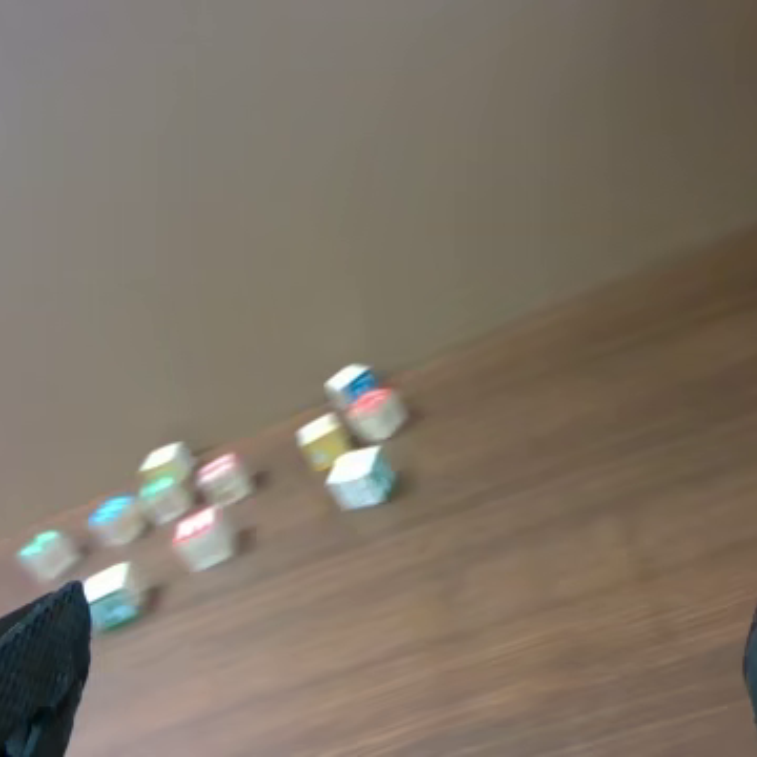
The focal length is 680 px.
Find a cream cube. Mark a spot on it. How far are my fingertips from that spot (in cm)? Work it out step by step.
Where the fingertips would meet: at (417, 627), depth ≈ 9.5 cm
Cream cube: at (49, 556), depth ≈ 58.4 cm
Forward = object depth − fingertip depth = 58.4 − 9.5 = 48.9 cm
Right of the fingertips ≈ -31.8 cm
Down from the fingertips ≈ 12.0 cm
Distance = √(forward² + right² + down²) = √(48.9² + (-31.8)² + 12.0²) = 59.6 cm
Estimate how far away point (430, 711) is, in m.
0.321
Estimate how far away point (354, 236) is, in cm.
59.4
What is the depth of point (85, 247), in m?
0.585
